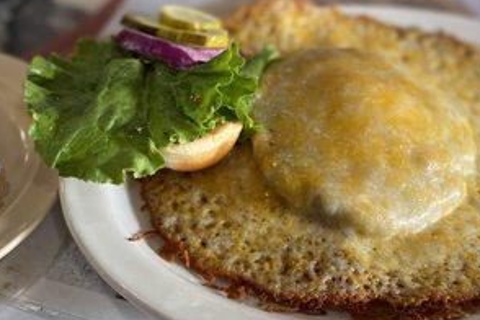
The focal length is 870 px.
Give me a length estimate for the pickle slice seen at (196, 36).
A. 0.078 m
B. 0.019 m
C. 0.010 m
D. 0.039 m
D
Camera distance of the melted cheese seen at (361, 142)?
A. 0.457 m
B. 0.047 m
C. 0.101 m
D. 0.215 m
A
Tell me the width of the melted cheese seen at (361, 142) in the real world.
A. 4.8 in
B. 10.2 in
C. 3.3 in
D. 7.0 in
A
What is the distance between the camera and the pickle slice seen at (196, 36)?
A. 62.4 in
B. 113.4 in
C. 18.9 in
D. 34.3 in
C
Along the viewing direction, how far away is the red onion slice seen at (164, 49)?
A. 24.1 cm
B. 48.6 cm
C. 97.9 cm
B
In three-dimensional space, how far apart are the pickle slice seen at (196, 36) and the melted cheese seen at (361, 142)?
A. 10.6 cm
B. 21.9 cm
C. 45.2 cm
A
